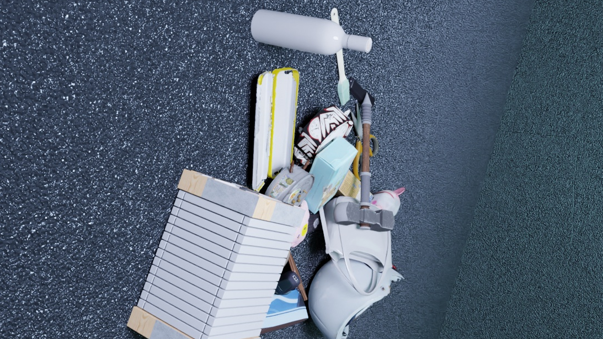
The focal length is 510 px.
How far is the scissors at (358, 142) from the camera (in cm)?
125.4
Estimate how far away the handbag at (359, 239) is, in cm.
113.3
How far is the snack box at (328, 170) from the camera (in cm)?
103.1
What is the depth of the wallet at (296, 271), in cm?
108.8
